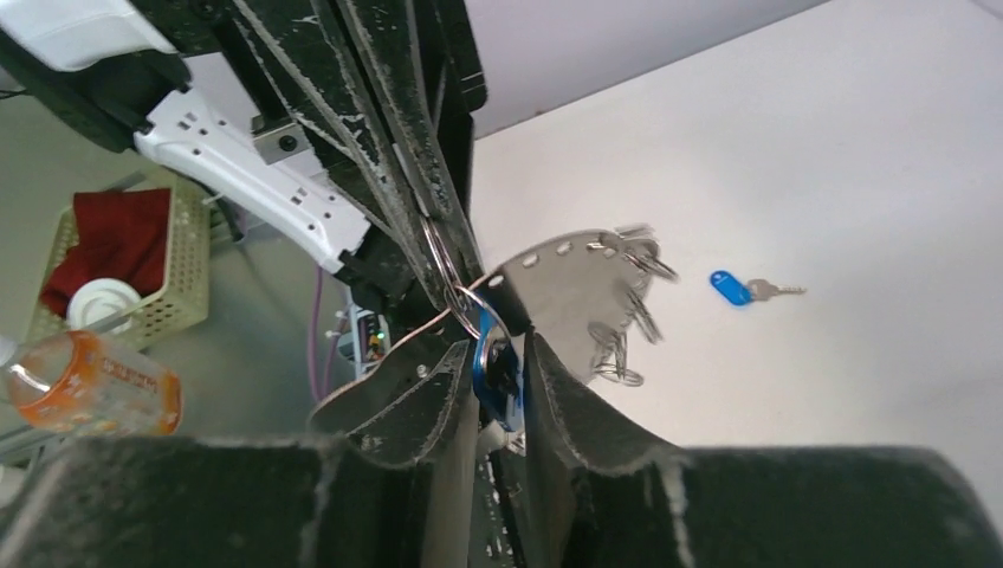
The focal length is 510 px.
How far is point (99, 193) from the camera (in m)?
0.762
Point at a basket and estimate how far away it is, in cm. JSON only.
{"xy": [172, 308], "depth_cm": 65.5}
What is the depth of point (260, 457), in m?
0.033
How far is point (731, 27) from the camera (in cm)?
77.1
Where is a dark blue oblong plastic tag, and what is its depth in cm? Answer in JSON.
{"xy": [725, 283], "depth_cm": 52.4}
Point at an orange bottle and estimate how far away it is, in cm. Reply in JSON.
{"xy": [89, 387], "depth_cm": 51.0}
